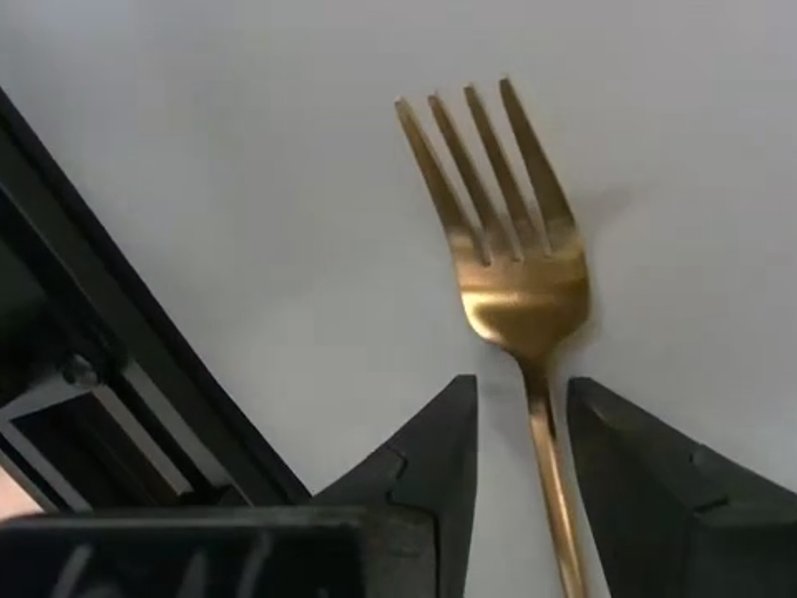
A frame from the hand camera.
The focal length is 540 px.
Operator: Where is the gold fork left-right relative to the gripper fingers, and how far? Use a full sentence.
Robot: The side offset from the fingertips to the gold fork works out to 2 millimeters left.
